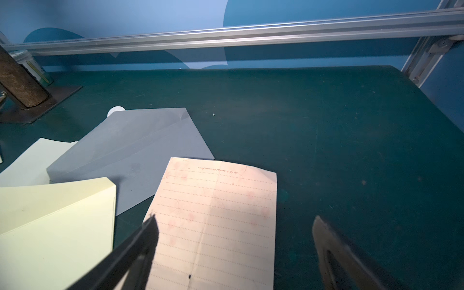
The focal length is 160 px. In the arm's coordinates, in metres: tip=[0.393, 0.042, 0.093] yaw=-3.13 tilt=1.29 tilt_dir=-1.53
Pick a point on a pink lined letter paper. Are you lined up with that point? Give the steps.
Pink lined letter paper: pixel (215, 213)
Where the gripper would land if lowered straight down: (241, 264)
Error right in the picture ~ -0.028 m
Error up in the picture ~ 0.045 m
Picture right, in the arm's axes = (cos(yaw), sin(yaw)) = (cos(-3.13), sin(-3.13)) = (-1.000, -0.012)
Picture up, in the arm's axes = (-sin(yaw), cos(yaw)) = (0.012, -1.000)
Move = error right * picture right + error up * picture up = -0.028 * (-1.000, -0.012) + 0.045 * (0.012, -1.000) = (0.029, -0.045) m
New position = tip + move = (0.393, 0.042) + (0.029, -0.045) = (0.422, -0.003) m
Length of the move = sqrt(0.029**2 + (-0.045)**2) = 0.054 m
Lined up (within 0.02 m)? 0.054 >= 0.02, so no
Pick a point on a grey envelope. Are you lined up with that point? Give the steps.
Grey envelope: pixel (130, 150)
Where the gripper would land if lowered straight down: (241, 264)
Error right in the picture ~ -0.178 m
Error up in the picture ~ 0.145 m
Picture right, in the arm's axes = (cos(yaw), sin(yaw)) = (cos(-3.13), sin(-3.13)) = (-1.000, -0.012)
Picture up, in the arm's axes = (-sin(yaw), cos(yaw)) = (0.012, -1.000)
Move = error right * picture right + error up * picture up = -0.178 * (-1.000, -0.012) + 0.145 * (0.012, -1.000) = (0.180, -0.143) m
New position = tip + move = (0.393, 0.042) + (0.180, -0.143) = (0.573, -0.101) m
Length of the move = sqrt(0.180**2 + (-0.143)**2) = 0.230 m
Lined up (within 0.02 m)? 0.230 >= 0.02, so no
